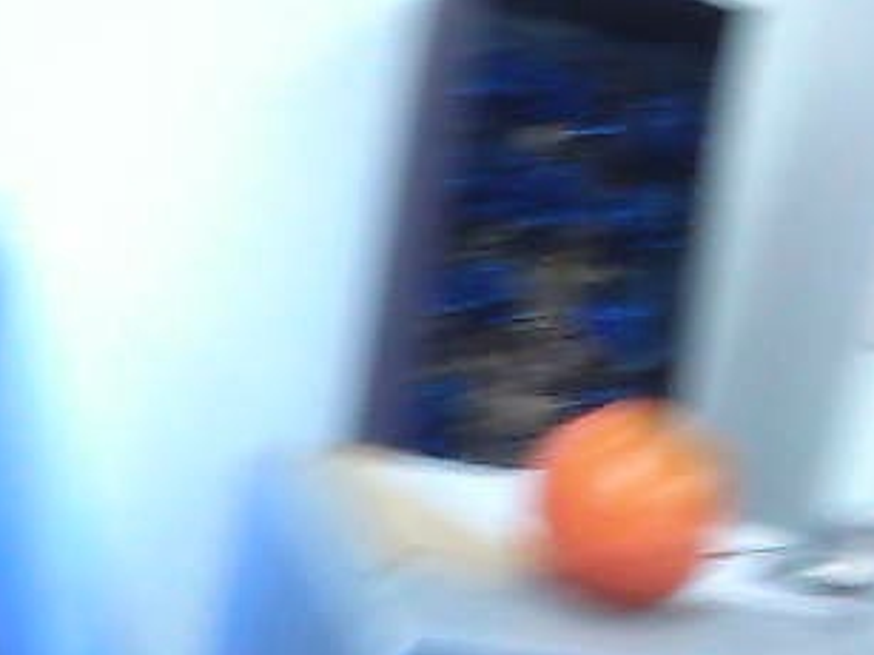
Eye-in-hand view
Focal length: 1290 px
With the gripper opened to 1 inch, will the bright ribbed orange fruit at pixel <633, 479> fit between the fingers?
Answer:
No
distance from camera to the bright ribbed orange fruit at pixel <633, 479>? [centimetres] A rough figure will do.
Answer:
47
